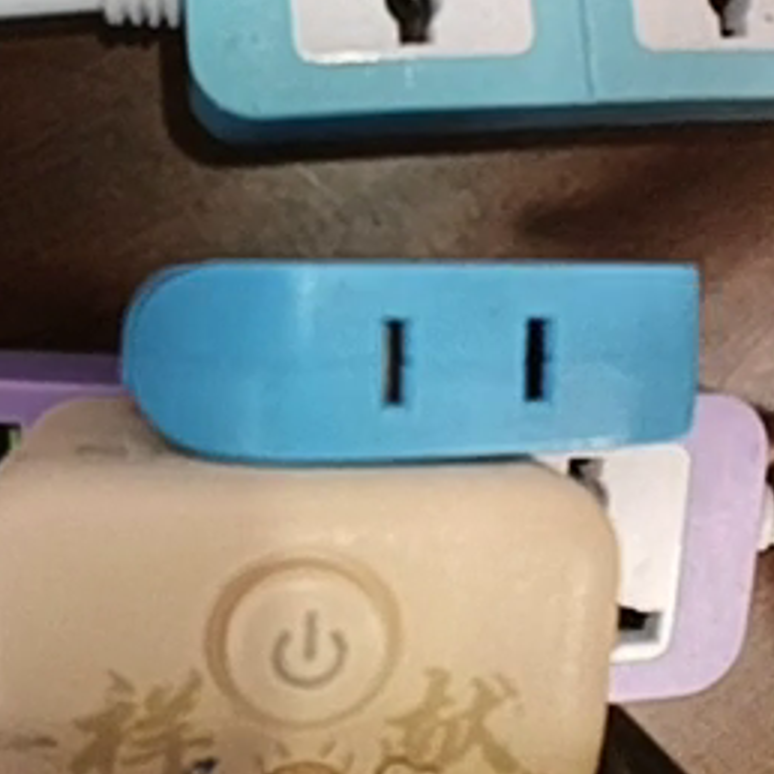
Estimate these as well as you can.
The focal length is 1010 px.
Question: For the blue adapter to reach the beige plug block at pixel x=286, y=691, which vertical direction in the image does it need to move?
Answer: Down

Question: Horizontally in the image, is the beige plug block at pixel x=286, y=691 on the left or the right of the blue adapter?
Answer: Left

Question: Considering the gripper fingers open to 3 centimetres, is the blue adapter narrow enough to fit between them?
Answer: Yes

